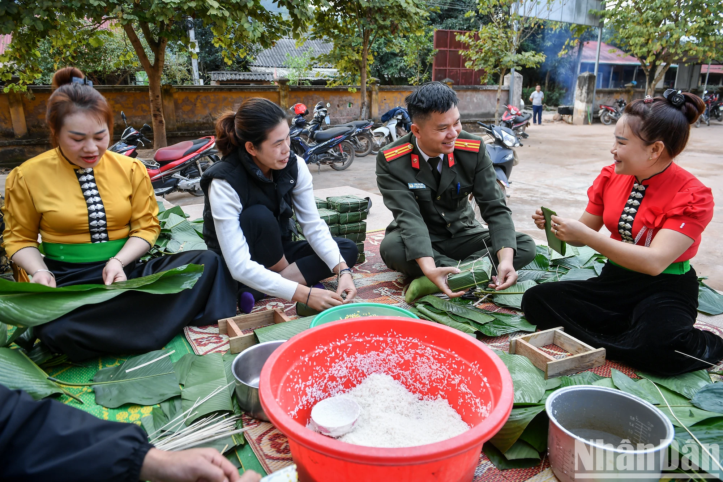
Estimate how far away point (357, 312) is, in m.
1.679
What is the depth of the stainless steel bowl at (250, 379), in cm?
150.4
